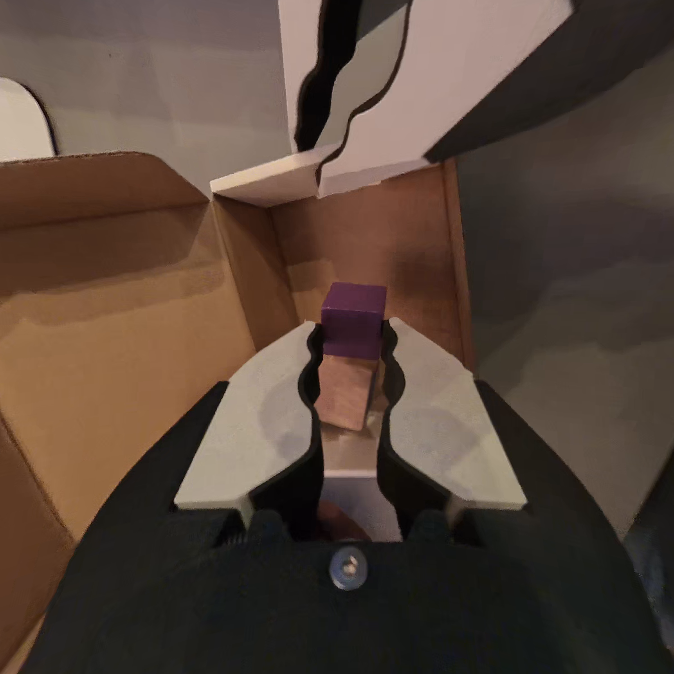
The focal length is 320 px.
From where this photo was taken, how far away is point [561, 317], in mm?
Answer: 167
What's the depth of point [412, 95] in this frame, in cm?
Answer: 8
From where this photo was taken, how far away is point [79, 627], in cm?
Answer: 5
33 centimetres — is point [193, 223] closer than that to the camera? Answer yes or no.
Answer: Yes
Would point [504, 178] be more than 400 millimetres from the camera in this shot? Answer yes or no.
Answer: No
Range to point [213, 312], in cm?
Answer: 16
